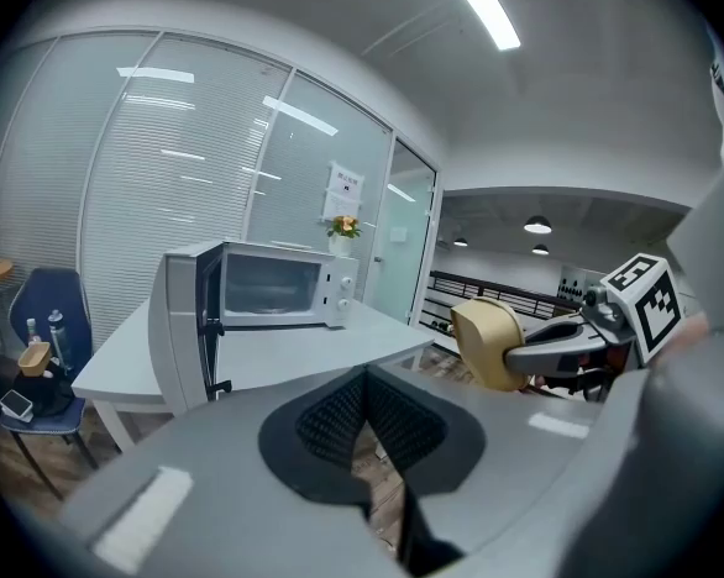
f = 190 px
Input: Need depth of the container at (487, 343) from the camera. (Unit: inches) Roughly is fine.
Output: 7 inches
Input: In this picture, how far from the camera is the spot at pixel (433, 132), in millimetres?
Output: 1929 millimetres
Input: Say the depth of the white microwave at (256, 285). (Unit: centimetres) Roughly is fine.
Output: 53 centimetres
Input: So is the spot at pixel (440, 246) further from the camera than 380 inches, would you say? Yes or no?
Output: No
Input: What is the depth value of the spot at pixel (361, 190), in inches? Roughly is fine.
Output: 59 inches
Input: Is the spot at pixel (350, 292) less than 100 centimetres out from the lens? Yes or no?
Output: Yes
